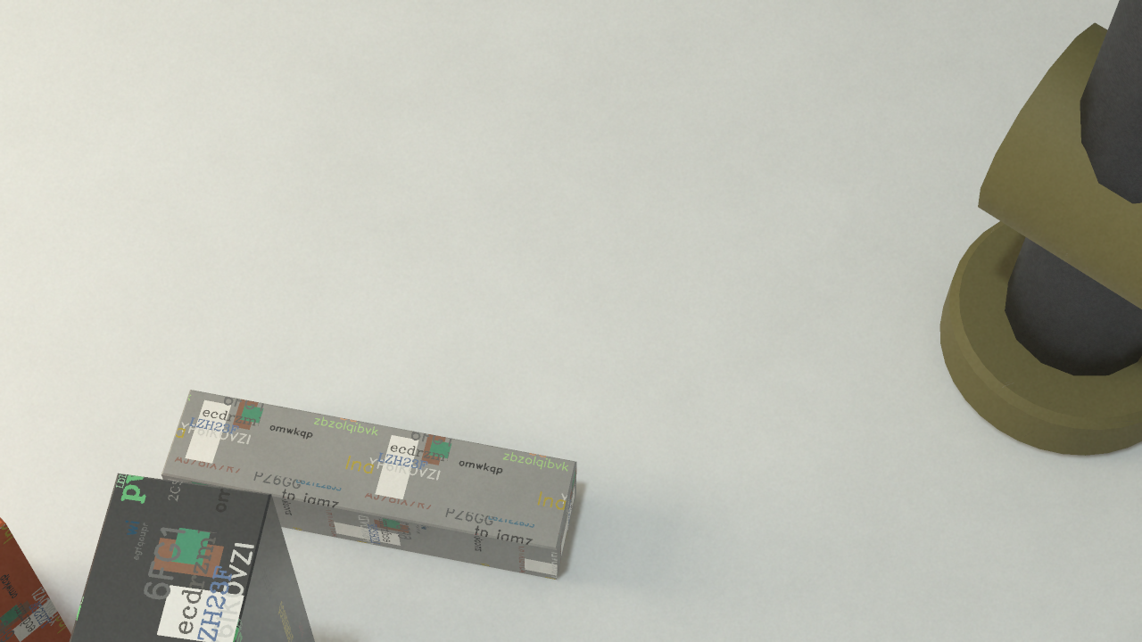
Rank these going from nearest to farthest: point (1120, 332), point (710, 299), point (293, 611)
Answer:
1. point (293, 611)
2. point (1120, 332)
3. point (710, 299)

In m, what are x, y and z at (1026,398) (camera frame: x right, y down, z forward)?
(0.212, 0.036, 0.922)

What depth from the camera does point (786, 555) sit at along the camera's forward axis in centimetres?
91.9

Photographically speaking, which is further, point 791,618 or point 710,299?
point 710,299

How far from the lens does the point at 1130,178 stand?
2.611 feet

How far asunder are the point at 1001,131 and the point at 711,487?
0.261 meters

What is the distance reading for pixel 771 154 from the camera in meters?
1.032

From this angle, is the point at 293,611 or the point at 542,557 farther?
the point at 542,557

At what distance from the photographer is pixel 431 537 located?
898 millimetres

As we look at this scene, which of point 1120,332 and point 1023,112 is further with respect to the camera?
point 1120,332

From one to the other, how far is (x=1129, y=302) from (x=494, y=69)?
36.5cm

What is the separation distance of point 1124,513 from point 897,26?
0.300 metres

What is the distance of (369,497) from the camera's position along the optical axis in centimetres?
89.3

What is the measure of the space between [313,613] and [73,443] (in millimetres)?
148

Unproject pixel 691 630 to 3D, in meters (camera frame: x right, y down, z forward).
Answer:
(0.055, 0.141, 0.901)

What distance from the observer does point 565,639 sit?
89.8cm

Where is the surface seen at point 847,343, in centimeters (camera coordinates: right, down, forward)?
(13.6, 1.1, 97.6)

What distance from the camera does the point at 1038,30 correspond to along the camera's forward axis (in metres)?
1.074

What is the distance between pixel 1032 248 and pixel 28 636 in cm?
46.5

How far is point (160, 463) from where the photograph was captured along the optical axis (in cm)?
94.1

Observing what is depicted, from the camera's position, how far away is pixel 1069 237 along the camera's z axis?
0.830 meters

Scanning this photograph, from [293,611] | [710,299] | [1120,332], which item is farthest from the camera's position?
[710,299]

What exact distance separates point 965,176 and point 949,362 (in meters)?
0.118
